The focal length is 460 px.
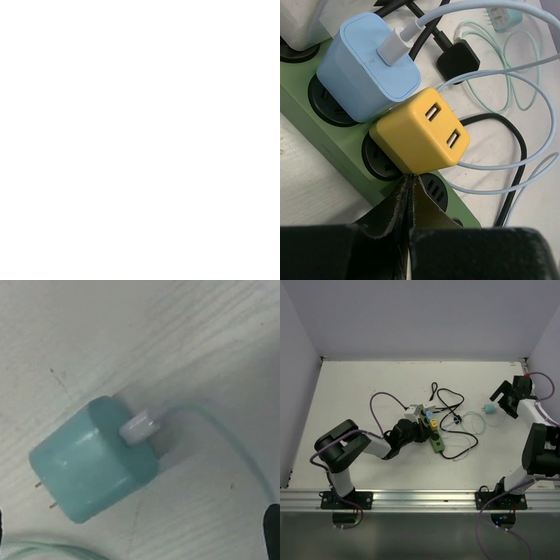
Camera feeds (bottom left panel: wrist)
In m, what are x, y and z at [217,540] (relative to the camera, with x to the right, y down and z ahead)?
(0.037, 0.057, 0.215)

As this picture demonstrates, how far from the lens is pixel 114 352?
214 millimetres

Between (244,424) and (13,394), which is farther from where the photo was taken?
(13,394)

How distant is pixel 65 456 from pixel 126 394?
0.041 meters

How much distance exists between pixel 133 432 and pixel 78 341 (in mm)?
55

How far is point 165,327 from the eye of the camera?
0.673ft

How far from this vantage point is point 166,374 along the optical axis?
0.683 ft

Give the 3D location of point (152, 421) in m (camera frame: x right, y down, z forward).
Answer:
(0.005, 0.001, 0.203)

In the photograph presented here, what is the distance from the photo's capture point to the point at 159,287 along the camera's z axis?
203mm

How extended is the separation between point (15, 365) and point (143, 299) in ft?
0.235

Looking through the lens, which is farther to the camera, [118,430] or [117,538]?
[117,538]

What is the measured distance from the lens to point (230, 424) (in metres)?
0.204

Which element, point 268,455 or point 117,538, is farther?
point 117,538

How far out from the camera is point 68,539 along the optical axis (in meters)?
0.238

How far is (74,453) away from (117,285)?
3.01 inches

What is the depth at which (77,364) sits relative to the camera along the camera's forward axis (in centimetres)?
22.0

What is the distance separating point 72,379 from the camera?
222mm

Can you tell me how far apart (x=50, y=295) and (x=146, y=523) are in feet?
0.384

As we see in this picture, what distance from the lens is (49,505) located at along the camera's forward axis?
238 millimetres

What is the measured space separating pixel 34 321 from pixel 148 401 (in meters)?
0.067

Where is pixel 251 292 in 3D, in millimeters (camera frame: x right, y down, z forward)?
(46, -52, 193)
